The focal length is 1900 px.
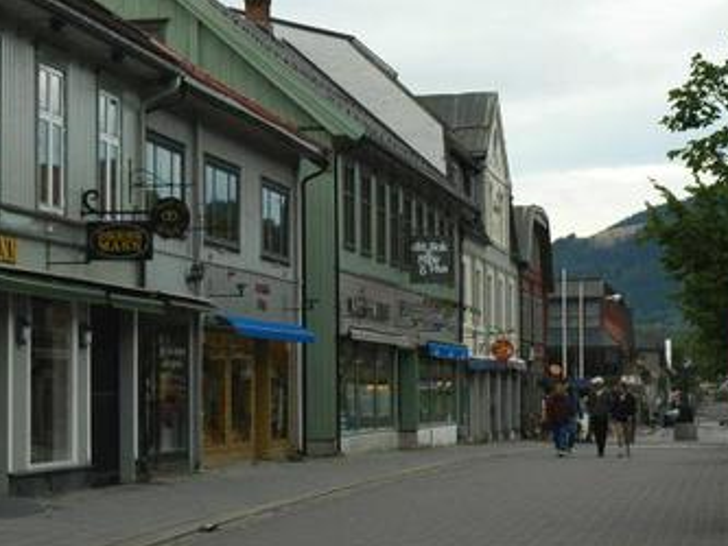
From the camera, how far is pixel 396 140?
47416mm

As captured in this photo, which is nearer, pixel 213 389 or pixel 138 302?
pixel 138 302

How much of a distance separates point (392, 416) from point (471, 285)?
38.5 ft

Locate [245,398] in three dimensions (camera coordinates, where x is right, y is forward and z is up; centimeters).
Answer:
(-206, 3313, -220)

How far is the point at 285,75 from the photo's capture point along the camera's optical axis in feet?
121

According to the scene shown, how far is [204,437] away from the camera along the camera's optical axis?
30366 mm

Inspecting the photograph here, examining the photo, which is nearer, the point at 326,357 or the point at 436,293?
the point at 326,357

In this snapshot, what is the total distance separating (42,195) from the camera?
880 inches

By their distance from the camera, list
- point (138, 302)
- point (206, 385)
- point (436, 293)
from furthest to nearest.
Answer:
point (436, 293) > point (206, 385) > point (138, 302)

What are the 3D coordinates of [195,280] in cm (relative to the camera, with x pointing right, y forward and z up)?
(-257, 2889, -12)

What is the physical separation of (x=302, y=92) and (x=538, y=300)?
36705 mm

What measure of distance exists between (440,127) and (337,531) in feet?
109

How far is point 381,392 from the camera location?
140 ft

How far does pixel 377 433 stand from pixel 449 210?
438 inches

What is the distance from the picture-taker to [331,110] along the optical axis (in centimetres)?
3745

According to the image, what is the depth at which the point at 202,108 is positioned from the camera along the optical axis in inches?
1128

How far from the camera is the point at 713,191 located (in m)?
20.6

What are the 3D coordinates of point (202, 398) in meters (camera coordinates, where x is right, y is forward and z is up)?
(-2.56, 29.89, -1.99)

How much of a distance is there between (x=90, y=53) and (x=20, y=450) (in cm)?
533

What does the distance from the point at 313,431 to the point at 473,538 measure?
18.8 meters

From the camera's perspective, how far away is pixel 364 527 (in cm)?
1986

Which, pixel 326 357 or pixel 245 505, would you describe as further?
pixel 326 357

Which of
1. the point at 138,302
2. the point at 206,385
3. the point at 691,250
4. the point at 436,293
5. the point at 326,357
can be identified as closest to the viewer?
the point at 691,250
